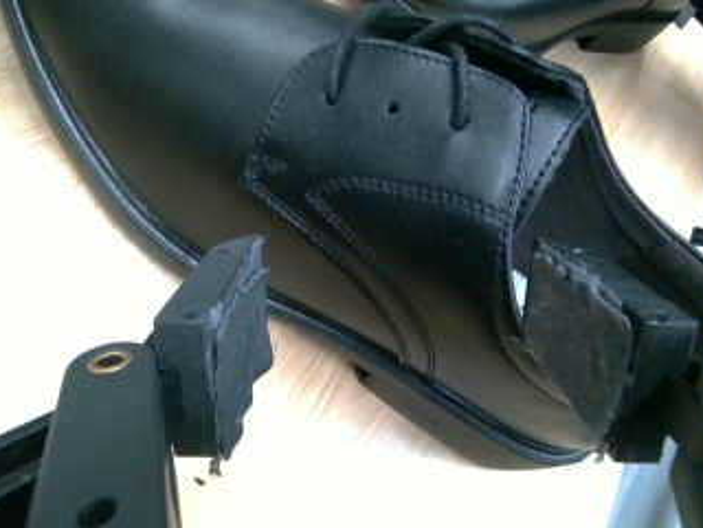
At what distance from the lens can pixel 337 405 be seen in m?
0.181

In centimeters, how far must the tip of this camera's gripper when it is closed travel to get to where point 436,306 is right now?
2.1

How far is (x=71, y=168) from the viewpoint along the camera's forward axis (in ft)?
0.562

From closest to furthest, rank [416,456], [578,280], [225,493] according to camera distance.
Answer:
[578,280] → [225,493] → [416,456]

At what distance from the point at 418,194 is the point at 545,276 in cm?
3.9

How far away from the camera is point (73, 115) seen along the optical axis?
161 millimetres

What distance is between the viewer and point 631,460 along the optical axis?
0.077 meters

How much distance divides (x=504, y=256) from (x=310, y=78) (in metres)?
0.070

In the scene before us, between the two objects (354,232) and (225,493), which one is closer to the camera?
(354,232)

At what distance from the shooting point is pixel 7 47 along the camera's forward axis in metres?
0.177

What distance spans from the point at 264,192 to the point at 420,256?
48mm

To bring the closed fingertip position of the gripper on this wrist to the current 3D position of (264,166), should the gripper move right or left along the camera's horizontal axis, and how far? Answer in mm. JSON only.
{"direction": "left", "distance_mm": 34}

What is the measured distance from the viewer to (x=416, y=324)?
13.7cm

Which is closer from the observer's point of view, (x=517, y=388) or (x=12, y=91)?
(x=517, y=388)

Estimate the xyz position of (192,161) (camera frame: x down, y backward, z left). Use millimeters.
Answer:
(-31, -144, 48)

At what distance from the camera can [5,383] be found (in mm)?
142

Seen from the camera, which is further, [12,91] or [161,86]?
[12,91]

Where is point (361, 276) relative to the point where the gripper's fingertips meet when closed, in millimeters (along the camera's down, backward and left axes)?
(-4, -22, 6)

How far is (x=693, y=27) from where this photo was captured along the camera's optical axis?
431 millimetres

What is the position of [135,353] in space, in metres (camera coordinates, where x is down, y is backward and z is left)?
(0.014, -0.073, 0.033)

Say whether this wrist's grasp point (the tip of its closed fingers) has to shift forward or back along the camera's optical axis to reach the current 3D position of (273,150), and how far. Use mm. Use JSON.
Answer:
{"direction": "forward", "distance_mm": 19}

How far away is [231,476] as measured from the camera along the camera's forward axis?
0.158m

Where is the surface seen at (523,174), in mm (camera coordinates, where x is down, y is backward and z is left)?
(-22, -116, -42)

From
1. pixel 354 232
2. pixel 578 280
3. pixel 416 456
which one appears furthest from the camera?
pixel 416 456

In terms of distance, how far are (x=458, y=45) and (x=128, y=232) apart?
12.7 centimetres

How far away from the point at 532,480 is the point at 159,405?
190 mm
